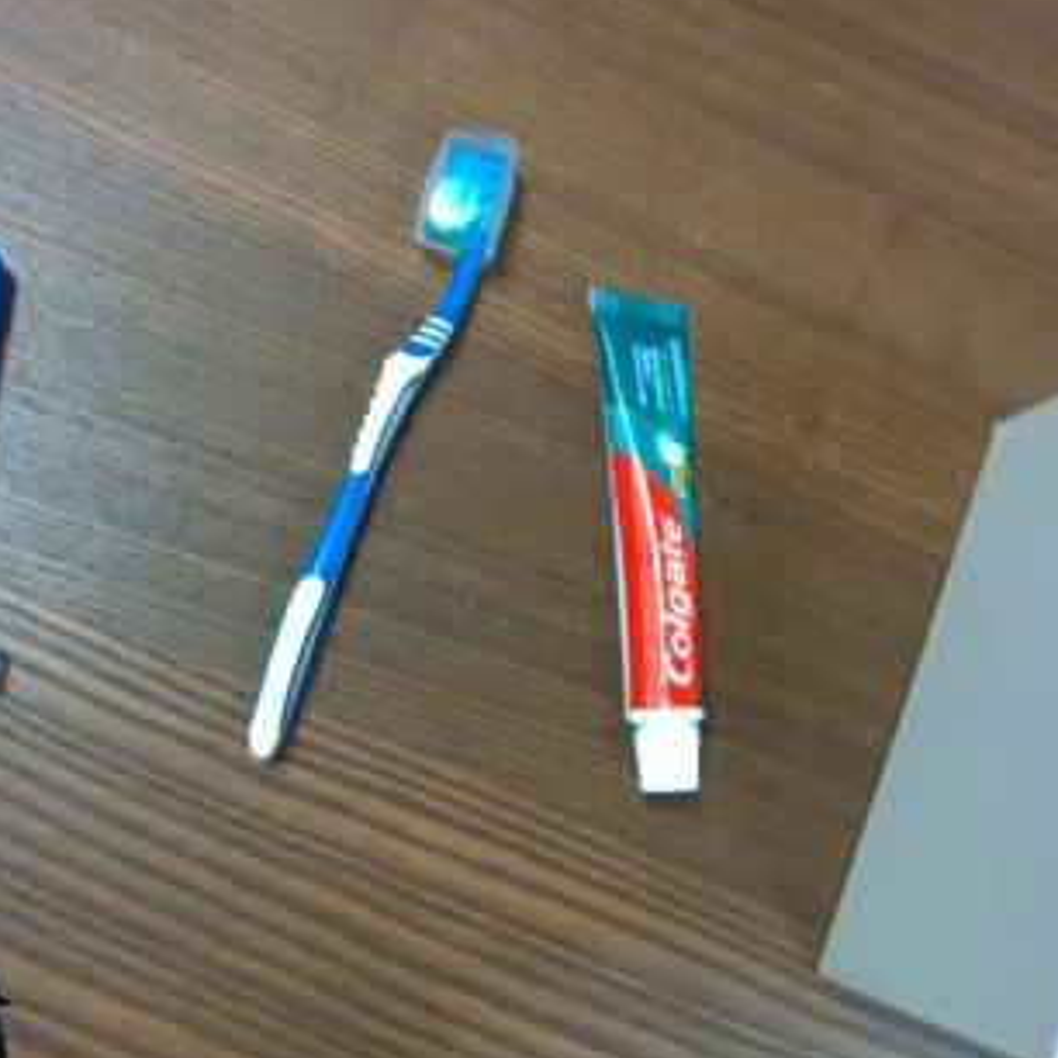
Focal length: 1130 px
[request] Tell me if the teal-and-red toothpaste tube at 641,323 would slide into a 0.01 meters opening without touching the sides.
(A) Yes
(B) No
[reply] (B) No
